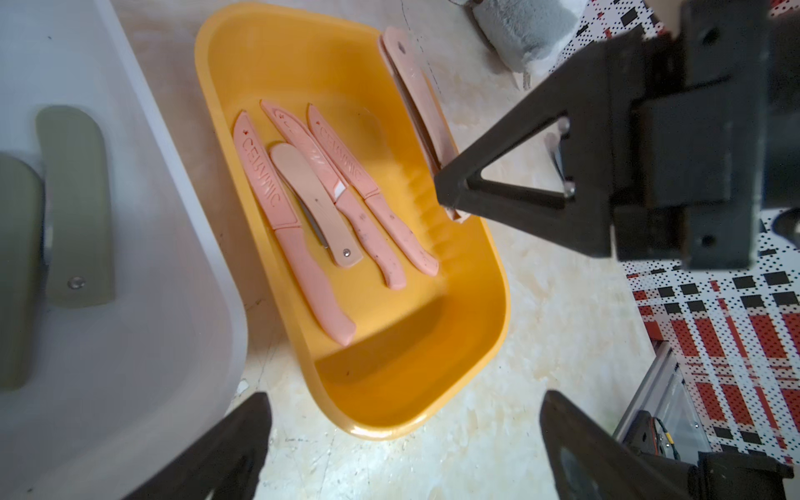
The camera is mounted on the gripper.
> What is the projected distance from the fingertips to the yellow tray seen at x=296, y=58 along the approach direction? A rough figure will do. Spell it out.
Eighteen centimetres
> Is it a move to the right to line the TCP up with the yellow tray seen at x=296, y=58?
No
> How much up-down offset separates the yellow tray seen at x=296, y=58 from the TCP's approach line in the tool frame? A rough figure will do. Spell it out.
Eleven centimetres up
